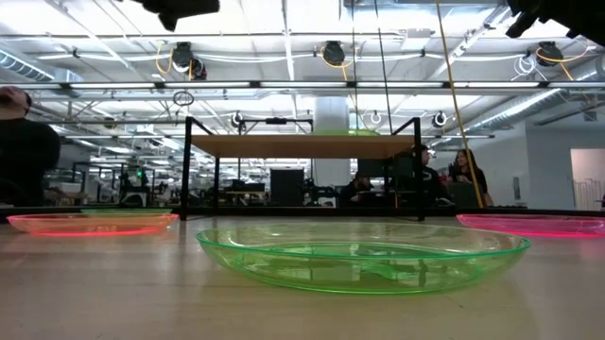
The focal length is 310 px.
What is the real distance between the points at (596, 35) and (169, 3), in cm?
56.5
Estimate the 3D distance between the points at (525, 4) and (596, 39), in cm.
9.9
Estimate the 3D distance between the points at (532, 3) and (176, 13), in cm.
51.1
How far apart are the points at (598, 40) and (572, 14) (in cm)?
5.0
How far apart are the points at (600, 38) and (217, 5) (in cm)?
51.8
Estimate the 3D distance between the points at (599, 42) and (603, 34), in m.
0.015
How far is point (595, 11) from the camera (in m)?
0.378
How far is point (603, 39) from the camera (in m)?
0.395
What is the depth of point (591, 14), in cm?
37.8
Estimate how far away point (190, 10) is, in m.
0.453
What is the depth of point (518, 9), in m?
0.441
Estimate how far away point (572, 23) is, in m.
0.405
